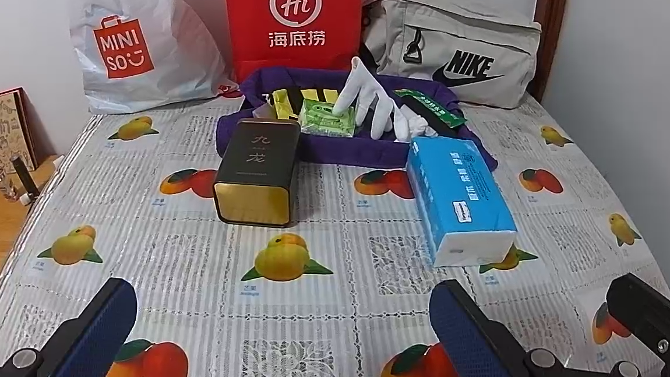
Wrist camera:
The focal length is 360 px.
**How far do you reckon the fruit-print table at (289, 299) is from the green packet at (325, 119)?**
26.0 centimeters

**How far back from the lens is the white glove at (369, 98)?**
47.6 centimeters

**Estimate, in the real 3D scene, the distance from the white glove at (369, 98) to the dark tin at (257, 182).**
22.1 centimeters

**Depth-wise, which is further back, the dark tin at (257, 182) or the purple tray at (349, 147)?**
The purple tray

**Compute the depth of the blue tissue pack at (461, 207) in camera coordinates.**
32.3 centimeters

